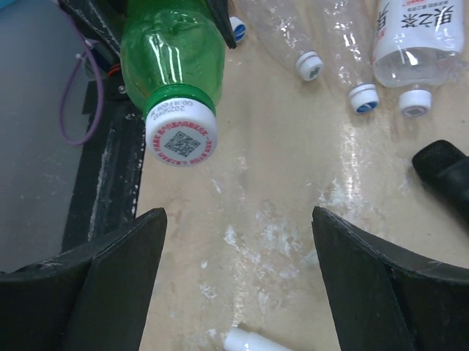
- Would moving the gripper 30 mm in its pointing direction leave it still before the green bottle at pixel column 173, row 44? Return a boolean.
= True
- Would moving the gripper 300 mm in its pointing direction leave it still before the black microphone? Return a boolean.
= False
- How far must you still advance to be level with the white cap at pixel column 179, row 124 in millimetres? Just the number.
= 5
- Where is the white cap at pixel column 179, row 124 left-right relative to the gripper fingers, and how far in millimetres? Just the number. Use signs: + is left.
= +22
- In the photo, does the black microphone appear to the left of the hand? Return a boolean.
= False
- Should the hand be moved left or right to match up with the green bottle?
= left
